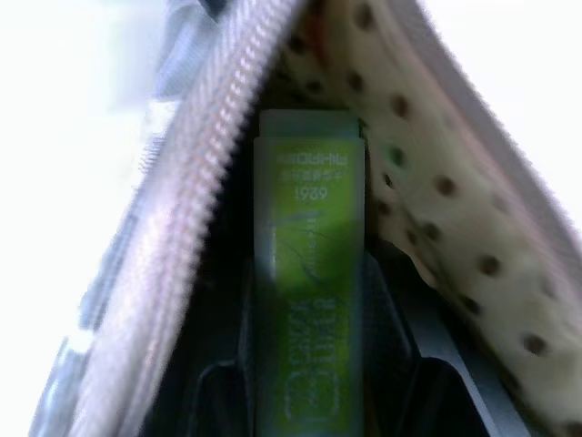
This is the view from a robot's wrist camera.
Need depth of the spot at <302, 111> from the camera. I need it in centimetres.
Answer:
7.2 cm
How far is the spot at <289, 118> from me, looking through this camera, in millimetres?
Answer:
72 mm
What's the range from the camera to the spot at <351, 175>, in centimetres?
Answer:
7.1 cm
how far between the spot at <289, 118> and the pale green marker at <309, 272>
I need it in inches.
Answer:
1.2 in
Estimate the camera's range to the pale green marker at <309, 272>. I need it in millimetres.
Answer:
70 mm
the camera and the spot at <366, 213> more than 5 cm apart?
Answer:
yes
